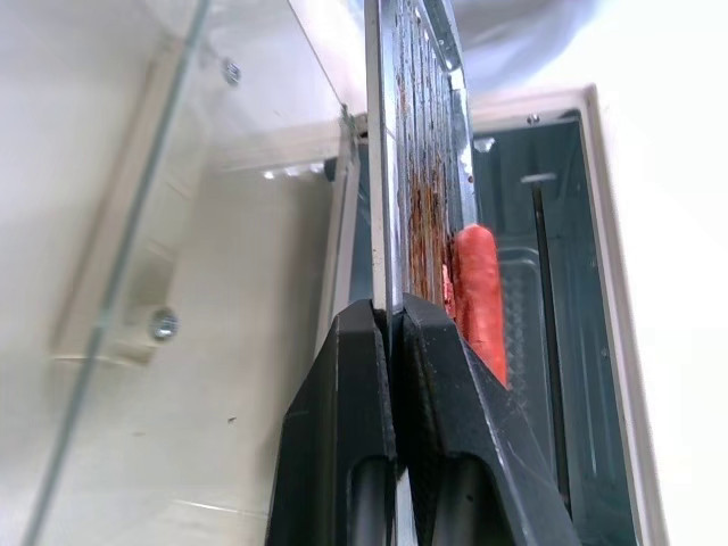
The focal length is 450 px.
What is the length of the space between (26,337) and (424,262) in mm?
122

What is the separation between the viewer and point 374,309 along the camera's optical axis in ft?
0.267

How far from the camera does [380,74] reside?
87 millimetres

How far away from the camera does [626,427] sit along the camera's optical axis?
19.4cm

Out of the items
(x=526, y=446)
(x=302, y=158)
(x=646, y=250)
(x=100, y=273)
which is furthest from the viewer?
(x=302, y=158)

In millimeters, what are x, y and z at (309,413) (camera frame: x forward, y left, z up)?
(63, 7, -20)

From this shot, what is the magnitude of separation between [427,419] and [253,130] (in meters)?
0.254

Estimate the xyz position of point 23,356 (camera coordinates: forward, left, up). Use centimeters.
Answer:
(13.3, 10.0, -2.5)

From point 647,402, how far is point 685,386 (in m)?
0.018

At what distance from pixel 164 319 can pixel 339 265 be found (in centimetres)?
10.8

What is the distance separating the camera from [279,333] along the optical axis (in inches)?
11.19

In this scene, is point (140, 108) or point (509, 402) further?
point (140, 108)

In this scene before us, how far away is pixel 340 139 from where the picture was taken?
0.319 meters

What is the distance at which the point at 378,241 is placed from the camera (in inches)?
3.28

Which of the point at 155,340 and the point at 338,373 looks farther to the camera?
the point at 155,340

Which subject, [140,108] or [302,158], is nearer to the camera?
[140,108]

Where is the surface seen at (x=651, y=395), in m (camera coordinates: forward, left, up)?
(0.190, -0.126, -0.053)

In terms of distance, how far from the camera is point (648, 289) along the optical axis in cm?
20.8

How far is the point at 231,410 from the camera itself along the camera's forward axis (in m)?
0.228

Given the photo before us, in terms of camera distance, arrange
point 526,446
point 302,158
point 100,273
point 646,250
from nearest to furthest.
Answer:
point 526,446, point 100,273, point 646,250, point 302,158

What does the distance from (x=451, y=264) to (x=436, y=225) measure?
0.020 m

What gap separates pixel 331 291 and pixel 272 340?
1.96 inches

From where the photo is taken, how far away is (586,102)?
0.257 meters
